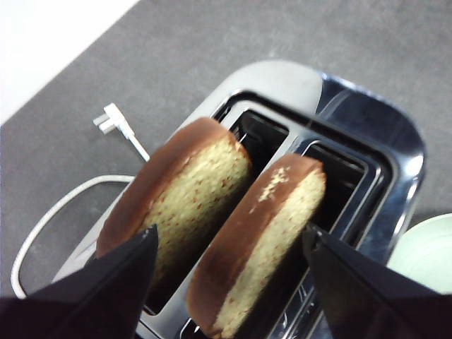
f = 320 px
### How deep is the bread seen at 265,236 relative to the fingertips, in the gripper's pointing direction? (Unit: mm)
12

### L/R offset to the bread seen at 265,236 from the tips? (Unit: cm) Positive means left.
-1.6

